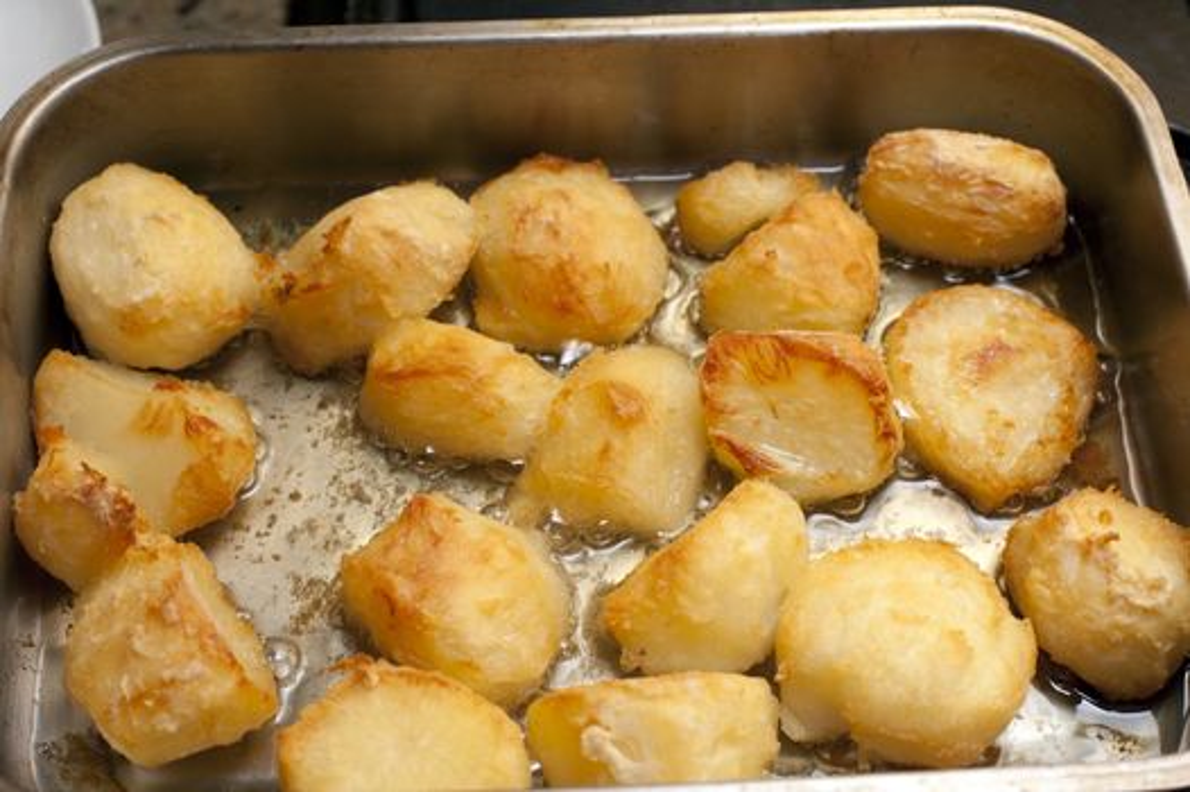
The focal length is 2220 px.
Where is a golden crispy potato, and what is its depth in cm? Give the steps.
Pixel: (901, 652)
Endpoints: (779, 627), (1028, 679)
Size in the image = √((1028 − 779)² + (679 − 627)²) = 254 px
Real size ≈ 6.5 cm
Distance = focal length × real size / size in the image = 2220 × 6.5 / 254 = 56.8 cm
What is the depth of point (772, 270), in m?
0.64
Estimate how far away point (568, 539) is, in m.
0.62
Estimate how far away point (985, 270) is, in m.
0.68
